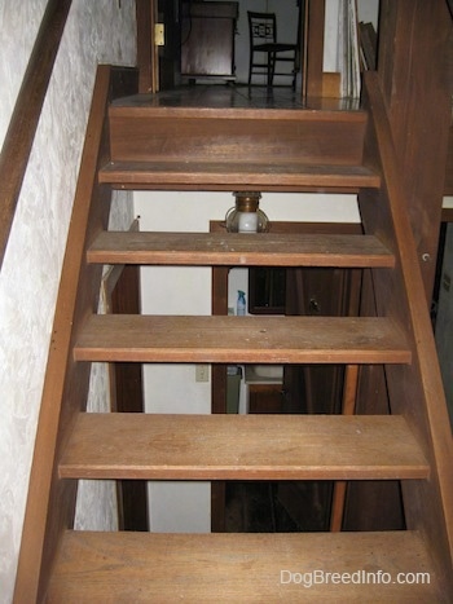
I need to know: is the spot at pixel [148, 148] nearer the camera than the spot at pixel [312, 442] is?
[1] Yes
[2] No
[2]
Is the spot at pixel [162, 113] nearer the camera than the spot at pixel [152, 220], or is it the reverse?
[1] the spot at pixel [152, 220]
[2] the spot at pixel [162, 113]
[2]
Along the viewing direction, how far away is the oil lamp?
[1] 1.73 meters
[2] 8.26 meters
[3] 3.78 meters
[3]
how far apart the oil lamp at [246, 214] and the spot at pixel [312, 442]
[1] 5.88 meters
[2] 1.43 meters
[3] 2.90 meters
[2]
